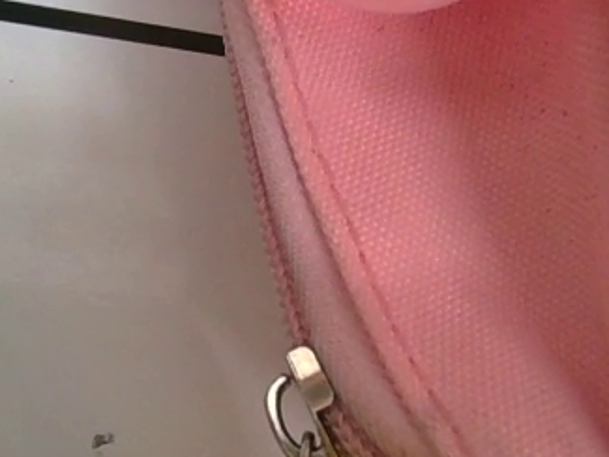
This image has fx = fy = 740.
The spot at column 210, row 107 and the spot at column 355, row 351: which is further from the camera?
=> That would be the spot at column 210, row 107.
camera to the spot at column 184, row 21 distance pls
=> 5.2in or so.
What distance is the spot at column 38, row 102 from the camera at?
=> It's roughly 4.8in from the lens.
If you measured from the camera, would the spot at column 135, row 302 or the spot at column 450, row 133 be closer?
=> Should be the spot at column 450, row 133.
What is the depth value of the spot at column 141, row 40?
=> I'd estimate 5.1in.
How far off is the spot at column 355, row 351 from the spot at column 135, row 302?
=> Around 2.1in, point to point.
